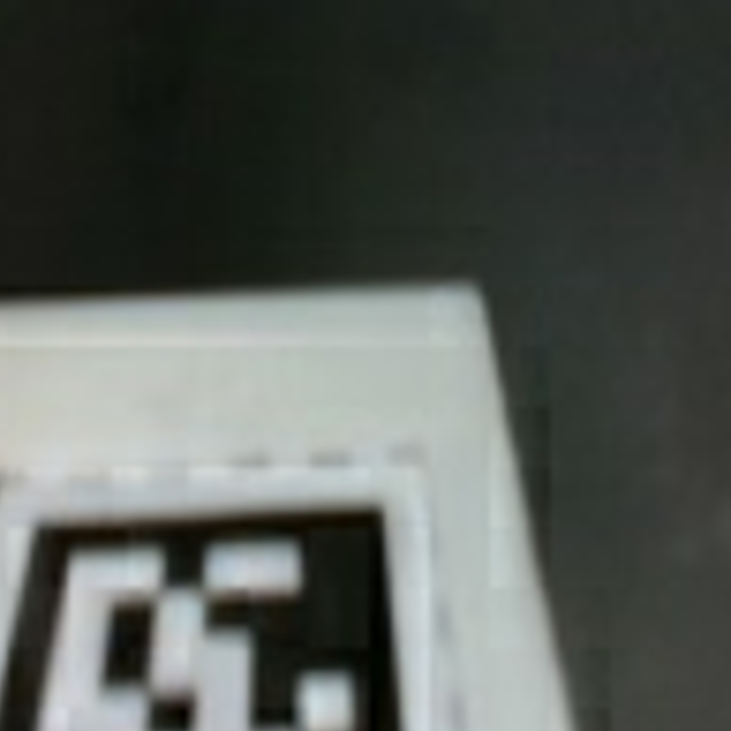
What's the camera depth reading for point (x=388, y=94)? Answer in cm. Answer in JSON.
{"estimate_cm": 13.1}
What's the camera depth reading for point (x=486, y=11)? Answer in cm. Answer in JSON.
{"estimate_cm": 13.0}
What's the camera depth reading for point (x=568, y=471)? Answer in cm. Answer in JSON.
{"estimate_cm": 14.3}
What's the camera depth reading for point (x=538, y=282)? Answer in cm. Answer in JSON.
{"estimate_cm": 13.8}
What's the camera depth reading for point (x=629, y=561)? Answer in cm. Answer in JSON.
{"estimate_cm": 14.7}
